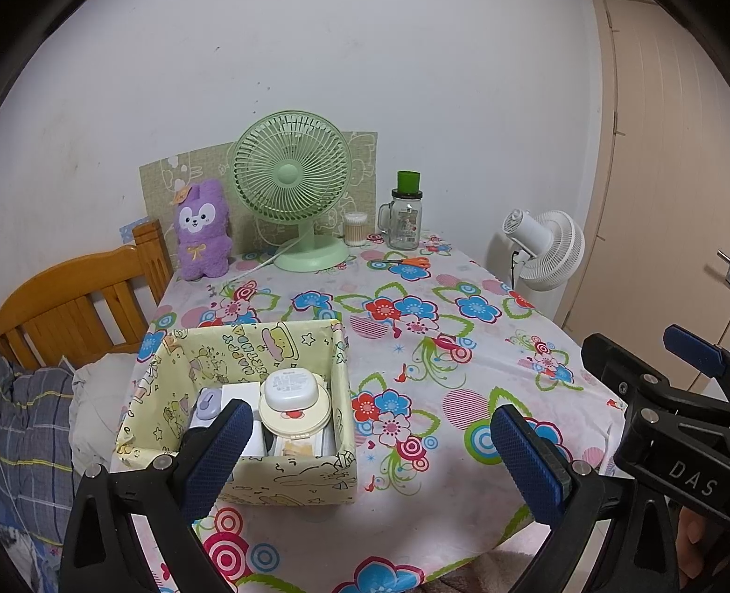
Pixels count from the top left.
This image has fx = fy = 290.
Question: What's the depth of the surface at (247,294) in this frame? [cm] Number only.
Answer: 50.5

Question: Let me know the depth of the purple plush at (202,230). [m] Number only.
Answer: 0.531

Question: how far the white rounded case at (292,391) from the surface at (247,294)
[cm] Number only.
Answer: 31.2

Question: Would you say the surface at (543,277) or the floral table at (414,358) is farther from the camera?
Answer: surface at (543,277)

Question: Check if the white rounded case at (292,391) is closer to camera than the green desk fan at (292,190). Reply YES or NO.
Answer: YES.

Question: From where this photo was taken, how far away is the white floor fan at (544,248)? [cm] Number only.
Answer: 77.2

